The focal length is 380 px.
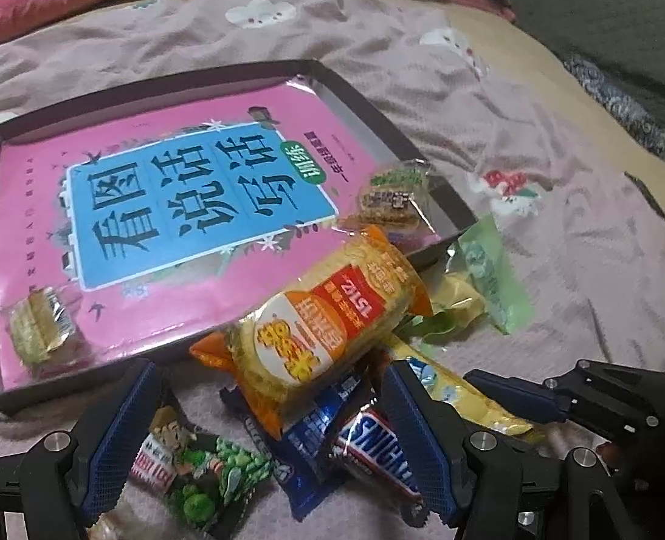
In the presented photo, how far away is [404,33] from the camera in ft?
1.556

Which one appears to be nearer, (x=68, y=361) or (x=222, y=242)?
(x=68, y=361)

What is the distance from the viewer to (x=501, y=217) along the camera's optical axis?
28.3cm

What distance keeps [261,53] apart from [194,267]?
26.2 cm

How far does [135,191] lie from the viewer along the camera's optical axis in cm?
22.1

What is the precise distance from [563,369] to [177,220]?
0.894 feet

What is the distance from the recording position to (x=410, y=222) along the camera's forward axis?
0.222 m

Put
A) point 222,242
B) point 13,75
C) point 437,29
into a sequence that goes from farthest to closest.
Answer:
point 437,29 > point 13,75 > point 222,242

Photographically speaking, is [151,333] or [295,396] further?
[151,333]

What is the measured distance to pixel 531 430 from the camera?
0.156 m

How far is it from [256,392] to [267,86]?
0.285 metres

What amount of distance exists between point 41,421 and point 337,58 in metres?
0.409

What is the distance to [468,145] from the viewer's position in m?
0.348

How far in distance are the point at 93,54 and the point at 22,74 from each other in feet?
0.270

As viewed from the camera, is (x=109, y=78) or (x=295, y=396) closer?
(x=295, y=396)

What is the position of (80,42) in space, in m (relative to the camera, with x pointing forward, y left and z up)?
(0.300, 0.278, 0.267)

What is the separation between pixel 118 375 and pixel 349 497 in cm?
12.0

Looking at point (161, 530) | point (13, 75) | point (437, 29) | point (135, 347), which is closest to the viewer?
point (161, 530)

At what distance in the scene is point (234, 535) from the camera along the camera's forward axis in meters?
0.131

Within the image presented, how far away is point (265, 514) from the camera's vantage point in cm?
14.0

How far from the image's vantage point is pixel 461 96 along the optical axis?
0.382 m

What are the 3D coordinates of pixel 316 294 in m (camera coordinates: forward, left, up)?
(0.150, 0.006, -0.010)

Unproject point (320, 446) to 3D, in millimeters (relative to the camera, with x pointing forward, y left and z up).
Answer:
(138, 3, -70)
